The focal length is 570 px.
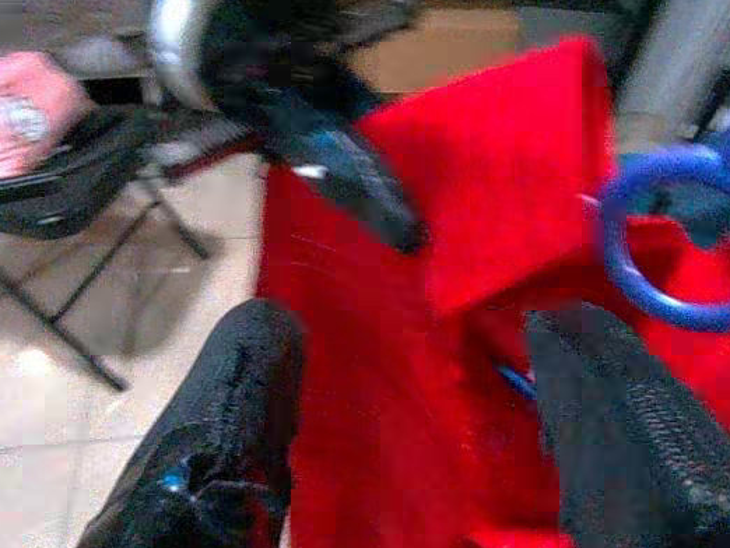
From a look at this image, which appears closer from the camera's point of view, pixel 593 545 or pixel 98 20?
pixel 593 545

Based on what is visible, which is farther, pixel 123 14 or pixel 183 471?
pixel 123 14

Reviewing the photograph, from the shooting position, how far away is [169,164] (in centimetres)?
19.3

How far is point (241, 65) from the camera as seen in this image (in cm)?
19.0

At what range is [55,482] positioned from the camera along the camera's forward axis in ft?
3.041

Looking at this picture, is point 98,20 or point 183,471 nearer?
point 183,471

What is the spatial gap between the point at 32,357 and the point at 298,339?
1.193 meters

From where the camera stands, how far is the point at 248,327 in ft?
0.271

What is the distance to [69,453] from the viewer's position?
0.959 m

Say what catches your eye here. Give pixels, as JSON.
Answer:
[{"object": "shirt", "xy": [492, 232]}, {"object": "blue hook", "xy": [697, 238]}]

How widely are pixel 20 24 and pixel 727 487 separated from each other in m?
0.272

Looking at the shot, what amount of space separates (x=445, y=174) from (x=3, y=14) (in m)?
0.187

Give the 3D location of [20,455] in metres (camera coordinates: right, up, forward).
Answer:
(-0.579, -0.303, 0.954)

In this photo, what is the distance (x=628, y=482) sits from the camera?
65 millimetres

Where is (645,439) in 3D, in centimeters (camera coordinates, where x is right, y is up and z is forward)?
(3.1, -1.9, 6.2)

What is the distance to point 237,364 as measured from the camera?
74 millimetres

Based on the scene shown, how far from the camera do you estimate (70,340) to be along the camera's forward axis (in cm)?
104.1
